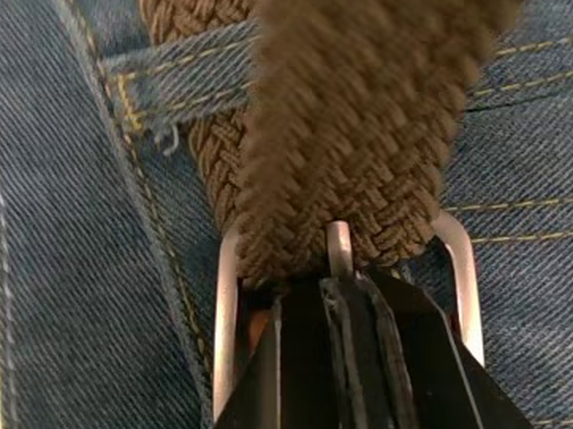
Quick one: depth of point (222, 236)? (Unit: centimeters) 9.3 cm
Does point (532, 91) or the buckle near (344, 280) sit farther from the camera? Point (532, 91)
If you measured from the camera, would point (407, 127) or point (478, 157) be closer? Point (407, 127)
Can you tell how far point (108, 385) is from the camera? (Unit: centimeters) 9.5 cm
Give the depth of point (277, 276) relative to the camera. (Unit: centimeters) 8.6 cm
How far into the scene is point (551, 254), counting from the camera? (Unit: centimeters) 9.5 cm
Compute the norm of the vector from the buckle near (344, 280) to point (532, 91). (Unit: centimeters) 4.9 cm
